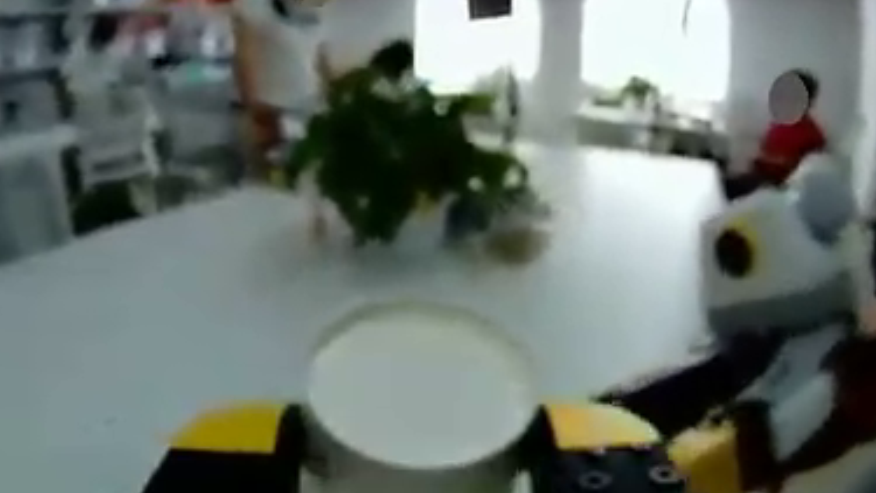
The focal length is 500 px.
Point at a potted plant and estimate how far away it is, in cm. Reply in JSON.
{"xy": [388, 150], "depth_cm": 72.1}
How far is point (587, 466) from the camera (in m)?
0.078
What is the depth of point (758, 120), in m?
4.009
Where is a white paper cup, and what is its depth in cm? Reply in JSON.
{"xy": [421, 407], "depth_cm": 9.2}
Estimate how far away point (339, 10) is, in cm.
622.7
